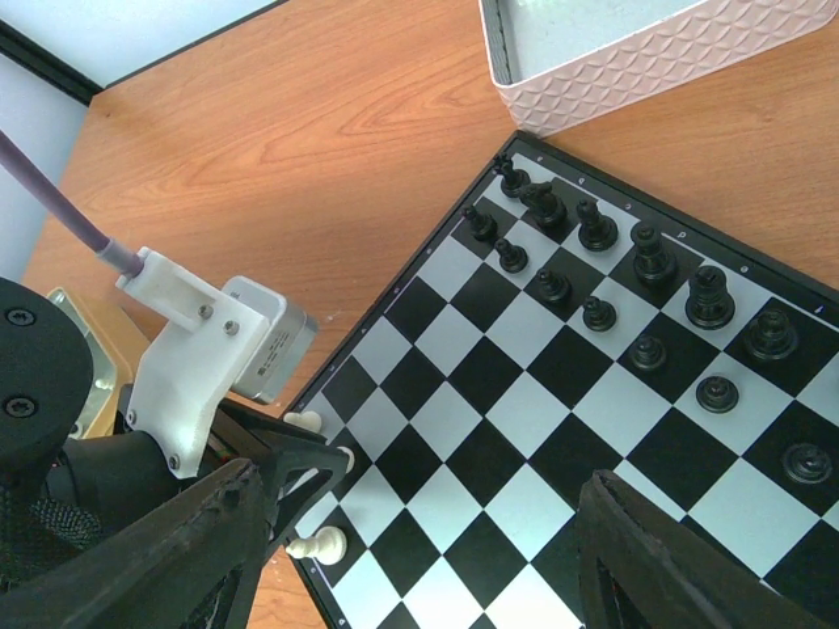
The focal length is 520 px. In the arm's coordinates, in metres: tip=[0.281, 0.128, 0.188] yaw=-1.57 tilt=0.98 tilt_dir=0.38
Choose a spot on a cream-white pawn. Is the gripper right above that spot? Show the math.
Cream-white pawn: pixel (328, 547)
Where the gripper would land: (606, 509)
Offset right in the picture ~ -0.145 m
Offset up in the picture ~ -0.016 m
Picture right, in the arm's axes = (cos(yaw), sin(yaw)) = (cos(-1.57), sin(-1.57)) = (0.001, -1.000)
Picture up, in the arm's axes = (-sin(yaw), cos(yaw)) = (1.000, 0.001)
Move = offset right * picture right + offset up * picture up = -0.145 * (0.001, -1.000) + (-0.016) * (1.000, 0.001) = (-0.016, 0.145) m
Goal = tip + move = (0.281, 0.128) + (-0.016, 0.145) = (0.265, 0.273) m
Length of the move = sqrt((-0.016)**2 + 0.145**2) = 0.146 m
Lined up (within 0.02 m)? 0.146 >= 0.02, so no
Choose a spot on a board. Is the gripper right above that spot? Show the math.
Board: pixel (476, 400)
Where the gripper would land: (606, 509)
Offset right in the picture ~ -0.060 m
Offset up in the picture ~ 0.056 m
Picture right, in the arm's axes = (cos(yaw), sin(yaw)) = (cos(-1.57), sin(-1.57)) = (0.001, -1.000)
Picture up, in the arm's axes = (-sin(yaw), cos(yaw)) = (1.000, 0.001)
Move = offset right * picture right + offset up * picture up = -0.060 * (0.001, -1.000) + 0.056 * (1.000, 0.001) = (0.056, 0.060) m
Goal = tip + move = (0.281, 0.128) + (0.056, 0.060) = (0.337, 0.188) m
Length of the move = sqrt(0.056**2 + 0.060**2) = 0.082 m
Lined up (within 0.02 m)? 0.082 >= 0.02, so no
